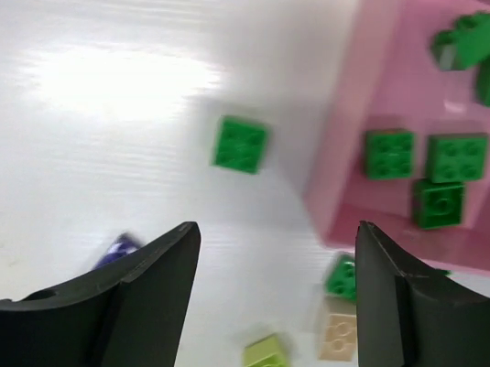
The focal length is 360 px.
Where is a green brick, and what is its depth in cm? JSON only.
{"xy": [456, 156], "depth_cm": 25.0}
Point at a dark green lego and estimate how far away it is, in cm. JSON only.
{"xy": [389, 148], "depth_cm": 24.3}
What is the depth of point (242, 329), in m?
0.302
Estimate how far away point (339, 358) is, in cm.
29.8
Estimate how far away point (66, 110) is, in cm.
23.4
